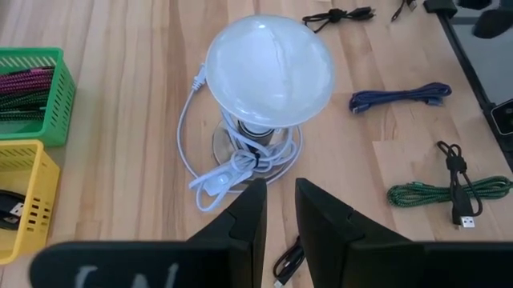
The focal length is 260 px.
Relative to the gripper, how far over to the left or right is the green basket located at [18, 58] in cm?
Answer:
left 28.9
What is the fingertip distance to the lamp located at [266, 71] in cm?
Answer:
9.7
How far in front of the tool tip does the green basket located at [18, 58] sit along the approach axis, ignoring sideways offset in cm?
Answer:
21.7
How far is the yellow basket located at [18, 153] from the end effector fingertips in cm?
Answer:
30.1
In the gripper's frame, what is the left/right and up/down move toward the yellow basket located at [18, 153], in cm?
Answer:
left 25.8; down 4.2
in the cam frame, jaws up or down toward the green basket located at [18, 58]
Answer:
up
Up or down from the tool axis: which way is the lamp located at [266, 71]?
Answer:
up
